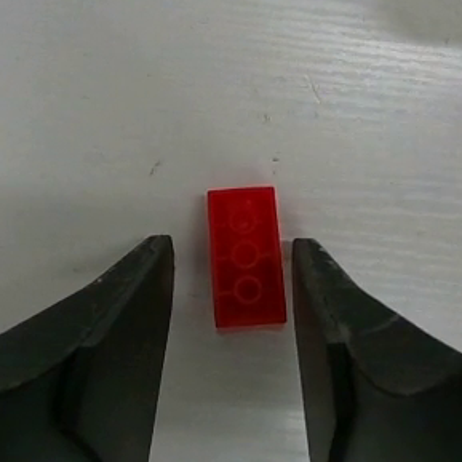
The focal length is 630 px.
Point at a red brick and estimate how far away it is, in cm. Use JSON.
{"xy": [248, 258], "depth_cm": 14.0}
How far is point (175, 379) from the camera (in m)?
0.153
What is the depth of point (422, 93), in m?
0.155
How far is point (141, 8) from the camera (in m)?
0.150
